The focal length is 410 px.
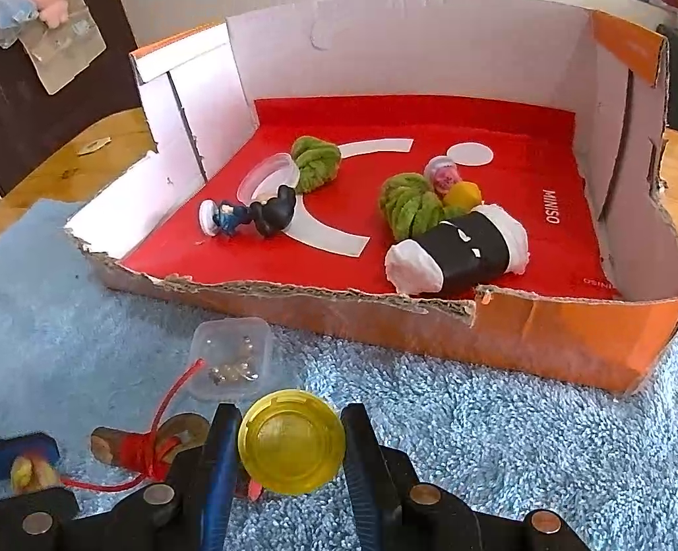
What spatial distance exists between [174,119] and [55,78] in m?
1.262

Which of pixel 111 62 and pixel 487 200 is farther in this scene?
pixel 111 62

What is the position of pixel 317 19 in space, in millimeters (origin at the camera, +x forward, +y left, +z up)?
(265, 10, 195)

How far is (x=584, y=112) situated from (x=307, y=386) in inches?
10.23

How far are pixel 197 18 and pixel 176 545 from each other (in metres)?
1.615

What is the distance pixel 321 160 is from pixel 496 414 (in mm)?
174

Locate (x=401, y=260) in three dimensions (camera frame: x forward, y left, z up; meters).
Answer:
(0.162, -0.025, 0.006)

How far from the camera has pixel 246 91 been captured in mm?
319

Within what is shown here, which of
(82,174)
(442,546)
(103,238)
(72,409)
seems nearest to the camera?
(442,546)

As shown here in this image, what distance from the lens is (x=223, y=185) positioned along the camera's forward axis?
277 mm

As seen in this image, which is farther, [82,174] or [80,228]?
[82,174]

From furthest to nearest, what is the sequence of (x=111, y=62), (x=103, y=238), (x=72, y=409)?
1. (x=111, y=62)
2. (x=103, y=238)
3. (x=72, y=409)

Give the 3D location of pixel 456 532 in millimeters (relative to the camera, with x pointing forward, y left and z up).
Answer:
(64, -24, -48)

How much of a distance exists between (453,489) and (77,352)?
19.3 centimetres

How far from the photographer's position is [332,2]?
25.3 centimetres

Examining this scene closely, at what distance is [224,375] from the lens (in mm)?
154

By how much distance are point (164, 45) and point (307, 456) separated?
0.855 ft

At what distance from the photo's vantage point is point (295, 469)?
0.346 feet

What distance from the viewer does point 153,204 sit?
9.67 inches

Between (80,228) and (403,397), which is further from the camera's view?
(80,228)

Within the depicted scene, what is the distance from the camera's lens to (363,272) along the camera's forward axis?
0.186m

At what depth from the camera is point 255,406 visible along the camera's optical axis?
4.24 inches

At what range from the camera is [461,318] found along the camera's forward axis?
0.101 m
